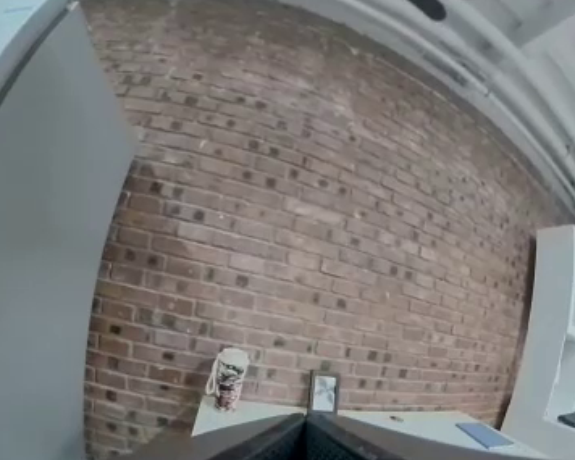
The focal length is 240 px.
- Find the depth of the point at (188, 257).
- 736 mm
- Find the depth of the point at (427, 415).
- 736 mm
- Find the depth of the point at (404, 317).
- 870 mm
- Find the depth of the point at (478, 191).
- 1143 mm
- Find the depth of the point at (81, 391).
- 491 mm
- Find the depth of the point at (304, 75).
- 998 mm
